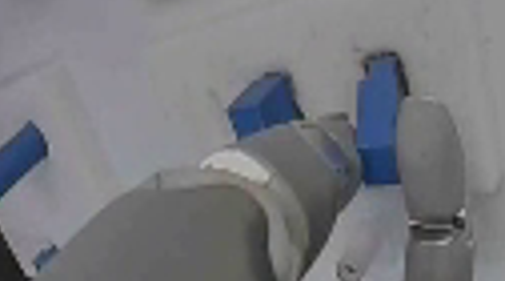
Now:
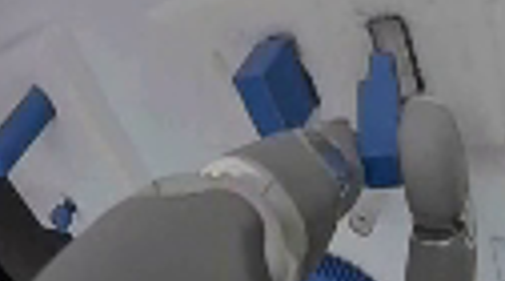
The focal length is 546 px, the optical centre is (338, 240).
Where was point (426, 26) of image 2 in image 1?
[421, 63]
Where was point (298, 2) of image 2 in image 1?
[296, 38]
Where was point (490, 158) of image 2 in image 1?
[481, 205]
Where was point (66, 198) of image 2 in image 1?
[50, 244]
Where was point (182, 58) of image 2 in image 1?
[178, 96]
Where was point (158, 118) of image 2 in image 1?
[150, 163]
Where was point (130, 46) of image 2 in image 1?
[127, 85]
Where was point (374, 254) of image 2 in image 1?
out of view
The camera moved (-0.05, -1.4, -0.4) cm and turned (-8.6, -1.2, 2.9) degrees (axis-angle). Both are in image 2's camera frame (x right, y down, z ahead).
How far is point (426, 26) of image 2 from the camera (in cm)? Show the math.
In image 1: (421, 63)
Lens distortion: too large to triangulate
Depth by eye ≈ 13.1 cm
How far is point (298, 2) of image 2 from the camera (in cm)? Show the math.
In image 1: (296, 38)
Lens distortion: too large to triangulate
Depth by eye ≈ 14.3 cm
